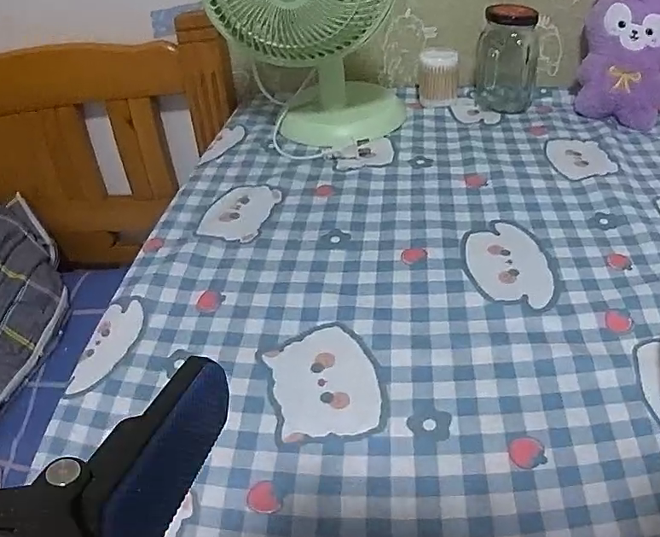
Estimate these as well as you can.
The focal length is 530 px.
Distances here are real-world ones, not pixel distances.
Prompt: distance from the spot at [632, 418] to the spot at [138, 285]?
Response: approx 41.0 centimetres

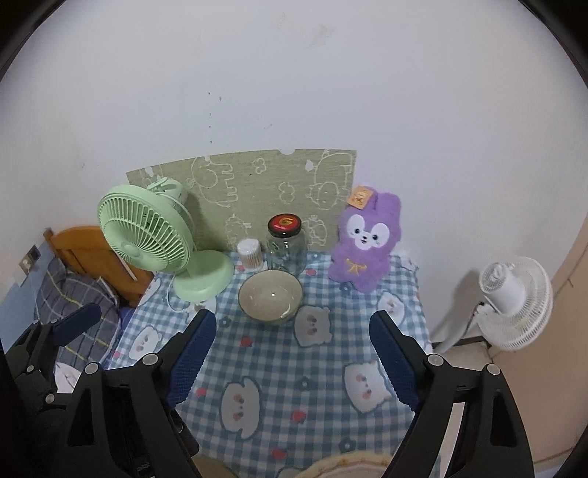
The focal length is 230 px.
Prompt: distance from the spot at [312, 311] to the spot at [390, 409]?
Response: approx 25.8 centimetres

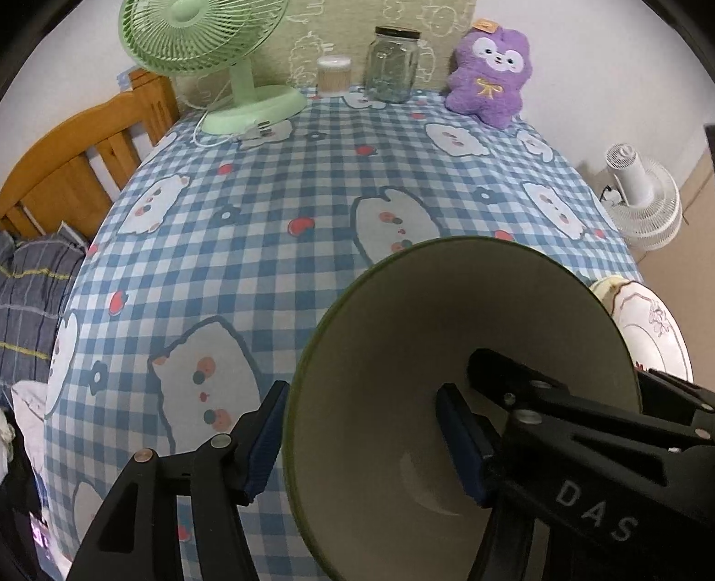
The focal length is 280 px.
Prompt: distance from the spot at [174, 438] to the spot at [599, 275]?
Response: approx 41.1 centimetres

